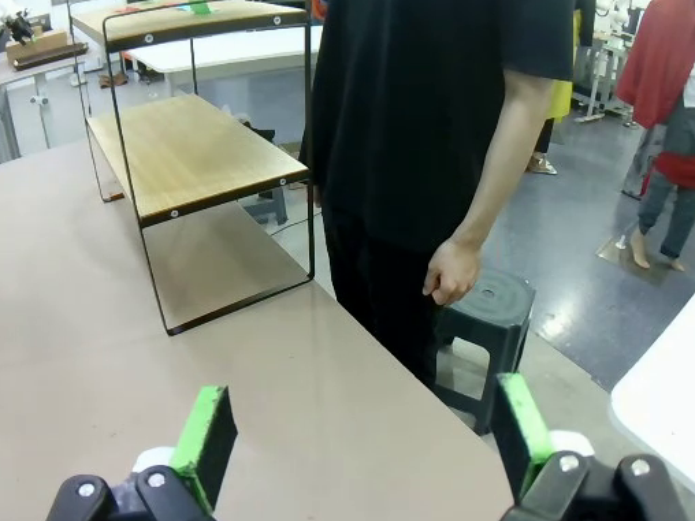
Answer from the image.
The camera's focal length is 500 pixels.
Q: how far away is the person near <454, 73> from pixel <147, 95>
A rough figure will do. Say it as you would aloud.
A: one hundred eighty-three inches
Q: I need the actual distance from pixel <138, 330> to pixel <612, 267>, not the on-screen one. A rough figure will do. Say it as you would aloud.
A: eighty-eight inches
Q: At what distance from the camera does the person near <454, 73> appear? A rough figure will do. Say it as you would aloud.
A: twenty-four inches
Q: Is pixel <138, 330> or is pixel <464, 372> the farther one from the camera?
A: pixel <464, 372>
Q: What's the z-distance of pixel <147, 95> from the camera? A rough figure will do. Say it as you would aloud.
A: one hundred seventy-six inches
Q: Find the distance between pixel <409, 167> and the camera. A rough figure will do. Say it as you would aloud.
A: twenty-seven inches
